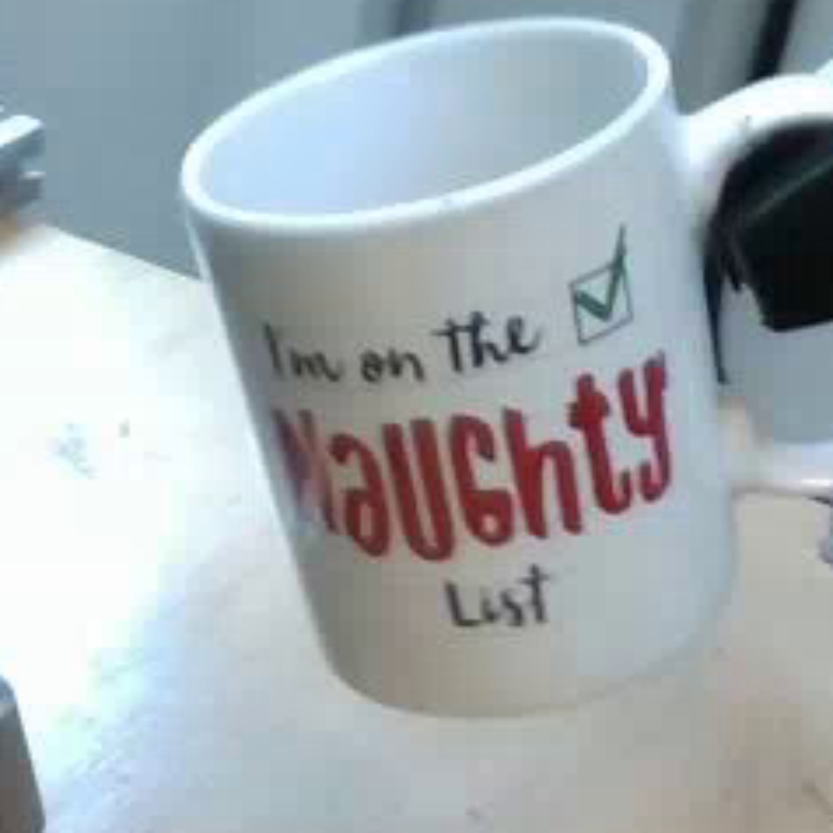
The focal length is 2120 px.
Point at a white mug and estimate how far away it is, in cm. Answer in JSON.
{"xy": [446, 225], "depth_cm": 31.0}
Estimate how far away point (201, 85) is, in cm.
148.7
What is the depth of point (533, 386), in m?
0.327
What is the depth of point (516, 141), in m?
0.370
